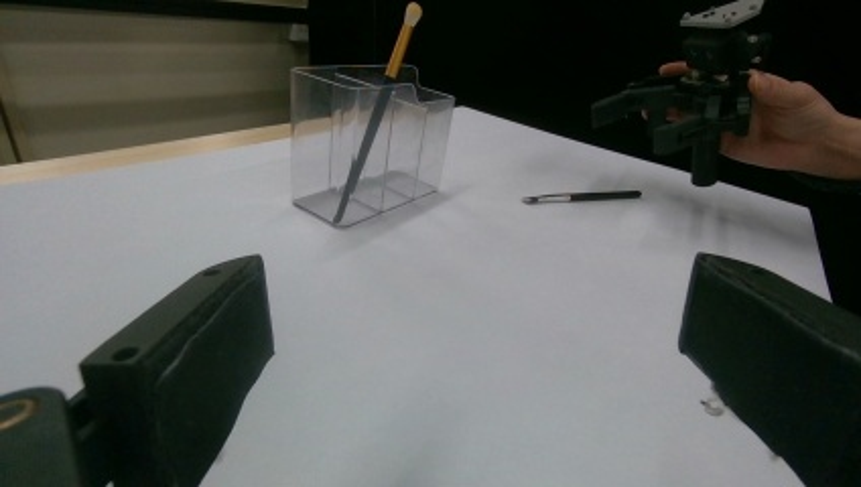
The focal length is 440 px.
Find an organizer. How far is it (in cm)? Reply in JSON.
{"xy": [340, 94], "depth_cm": 27.9}
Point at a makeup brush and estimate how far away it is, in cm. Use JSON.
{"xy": [374, 126], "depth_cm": 30.1}
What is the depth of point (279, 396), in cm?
18.9
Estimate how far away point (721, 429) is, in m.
0.214
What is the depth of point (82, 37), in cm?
118.3
